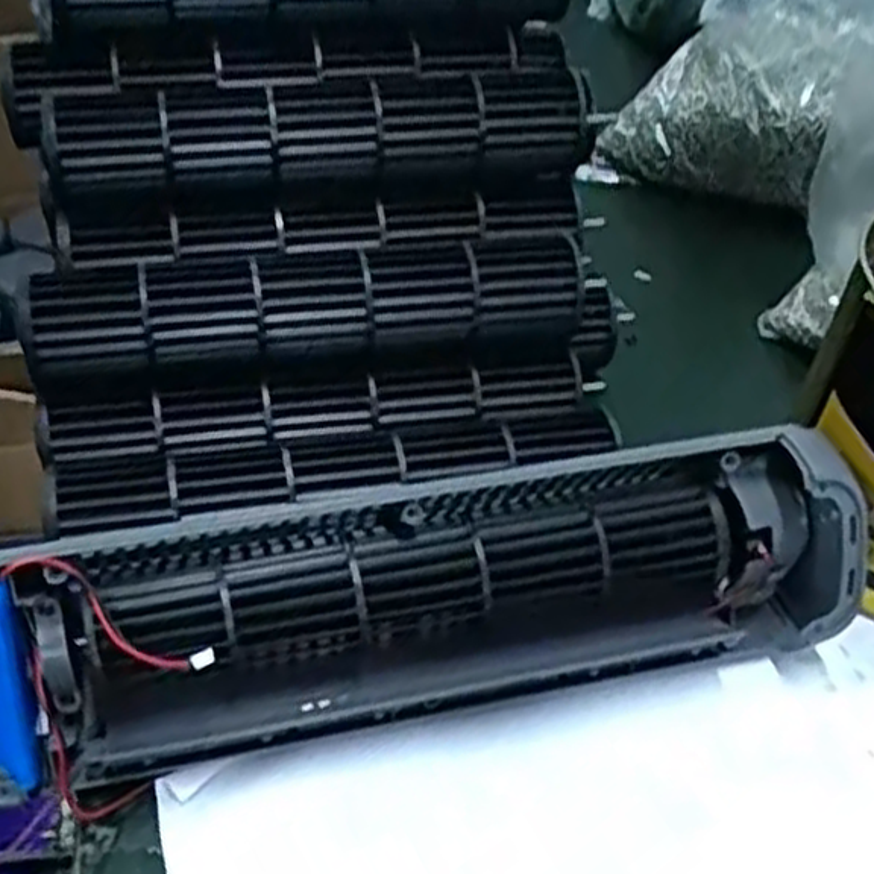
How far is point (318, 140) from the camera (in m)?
0.428
